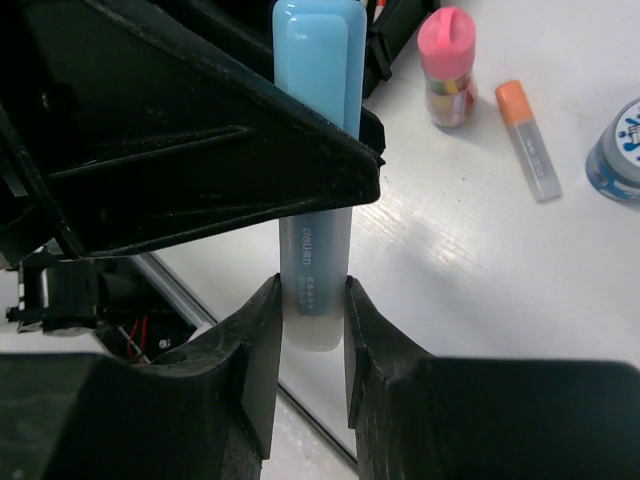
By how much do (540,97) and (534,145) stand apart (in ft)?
0.180

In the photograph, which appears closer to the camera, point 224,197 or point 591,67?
point 224,197

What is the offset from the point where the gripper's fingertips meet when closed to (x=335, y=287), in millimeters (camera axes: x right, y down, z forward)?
(8, -2, -13)

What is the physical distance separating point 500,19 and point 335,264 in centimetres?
39.7

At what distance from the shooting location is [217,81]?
88mm

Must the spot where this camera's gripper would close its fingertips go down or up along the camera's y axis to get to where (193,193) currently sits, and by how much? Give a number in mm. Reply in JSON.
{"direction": "up", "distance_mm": 31}

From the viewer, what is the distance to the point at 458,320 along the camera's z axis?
364mm

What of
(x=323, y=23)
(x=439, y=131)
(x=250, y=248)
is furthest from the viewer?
(x=250, y=248)

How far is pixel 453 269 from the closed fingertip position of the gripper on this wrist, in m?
0.257

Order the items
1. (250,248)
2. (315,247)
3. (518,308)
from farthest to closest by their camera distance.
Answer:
(250,248), (518,308), (315,247)

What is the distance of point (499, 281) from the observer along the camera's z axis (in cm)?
35.8

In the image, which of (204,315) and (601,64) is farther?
(204,315)

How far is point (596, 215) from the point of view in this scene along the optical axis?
0.340m

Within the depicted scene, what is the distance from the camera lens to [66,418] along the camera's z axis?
0.032 metres

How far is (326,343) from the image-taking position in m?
0.153

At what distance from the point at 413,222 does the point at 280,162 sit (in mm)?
311

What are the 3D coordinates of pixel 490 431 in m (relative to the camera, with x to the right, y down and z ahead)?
(0.012, 0.015, 0.030)

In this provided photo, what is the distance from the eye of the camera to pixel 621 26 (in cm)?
36.0

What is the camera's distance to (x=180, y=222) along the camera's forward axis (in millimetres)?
103

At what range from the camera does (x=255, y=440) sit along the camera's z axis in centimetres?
9.0

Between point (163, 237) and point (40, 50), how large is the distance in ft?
0.158

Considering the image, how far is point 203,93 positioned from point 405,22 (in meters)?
0.374

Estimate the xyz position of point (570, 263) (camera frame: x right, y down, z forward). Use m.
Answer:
(0.212, 0.023, 0.341)

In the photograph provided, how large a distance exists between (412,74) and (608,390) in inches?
17.31

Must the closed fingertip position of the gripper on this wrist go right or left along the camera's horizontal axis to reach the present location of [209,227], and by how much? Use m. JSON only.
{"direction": "left", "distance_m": 0.025}

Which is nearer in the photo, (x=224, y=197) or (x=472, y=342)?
(x=224, y=197)

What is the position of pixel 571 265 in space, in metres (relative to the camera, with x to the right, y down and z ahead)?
(0.212, 0.025, 0.340)
